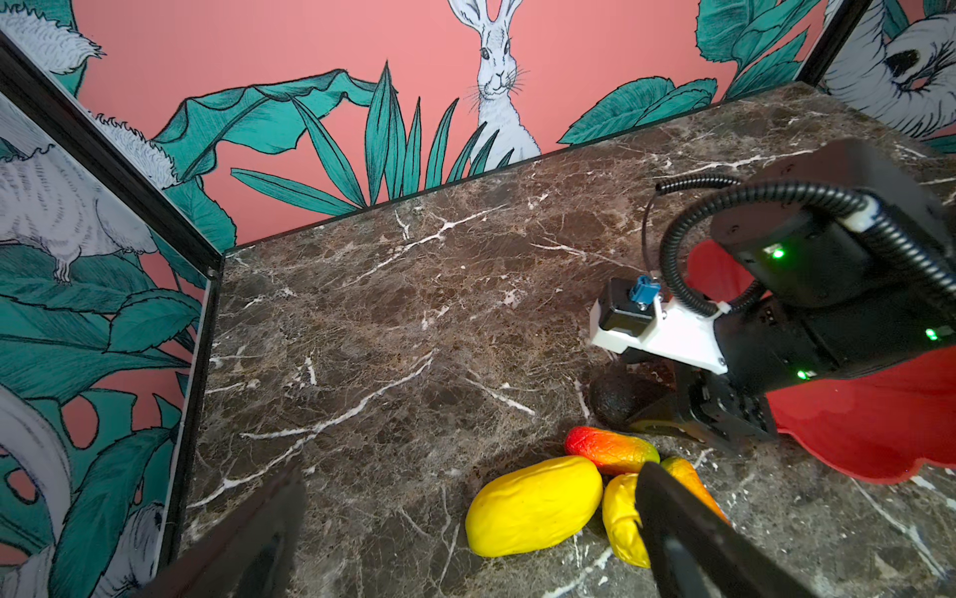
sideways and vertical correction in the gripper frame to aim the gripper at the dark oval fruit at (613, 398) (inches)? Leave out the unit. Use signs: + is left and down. (-5.9, 6.4)
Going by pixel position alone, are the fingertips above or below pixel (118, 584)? above
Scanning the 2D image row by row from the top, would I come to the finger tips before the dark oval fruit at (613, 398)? no
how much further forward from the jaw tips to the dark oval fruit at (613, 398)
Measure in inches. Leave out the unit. 7.9
